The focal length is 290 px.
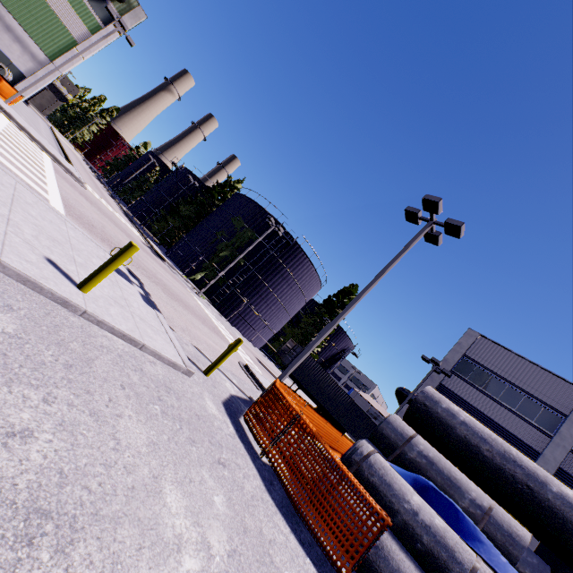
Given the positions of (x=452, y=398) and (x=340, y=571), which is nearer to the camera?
(x=340, y=571)

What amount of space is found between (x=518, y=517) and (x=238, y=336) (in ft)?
82.9

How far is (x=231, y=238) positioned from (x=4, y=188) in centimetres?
2771

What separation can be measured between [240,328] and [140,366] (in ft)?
95.0

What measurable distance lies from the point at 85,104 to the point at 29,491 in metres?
108

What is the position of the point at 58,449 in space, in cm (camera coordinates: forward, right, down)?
(240, -191, 137)

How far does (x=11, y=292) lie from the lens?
3588mm

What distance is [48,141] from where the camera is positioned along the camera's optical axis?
30.1 meters

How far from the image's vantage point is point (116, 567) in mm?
2049

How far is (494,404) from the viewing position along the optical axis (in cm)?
2161

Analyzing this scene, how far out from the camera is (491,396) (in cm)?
2198

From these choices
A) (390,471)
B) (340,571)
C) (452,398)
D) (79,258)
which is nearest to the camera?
(340,571)

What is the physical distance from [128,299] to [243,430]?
13.6ft

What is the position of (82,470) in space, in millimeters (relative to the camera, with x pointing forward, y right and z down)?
(2438, -1733, 1565)

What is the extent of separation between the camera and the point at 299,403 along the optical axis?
1109 centimetres

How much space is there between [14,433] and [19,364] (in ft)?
2.77

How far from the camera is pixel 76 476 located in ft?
7.70

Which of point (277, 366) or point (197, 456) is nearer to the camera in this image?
point (197, 456)

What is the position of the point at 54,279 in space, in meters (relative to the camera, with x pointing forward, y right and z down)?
(4.47, -3.62, -0.10)

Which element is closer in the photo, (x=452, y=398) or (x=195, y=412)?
(x=195, y=412)

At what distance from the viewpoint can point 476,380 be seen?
23.0m

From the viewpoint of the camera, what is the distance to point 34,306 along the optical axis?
375cm

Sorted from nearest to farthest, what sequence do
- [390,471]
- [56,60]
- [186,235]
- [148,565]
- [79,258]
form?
[148,565], [79,258], [390,471], [56,60], [186,235]
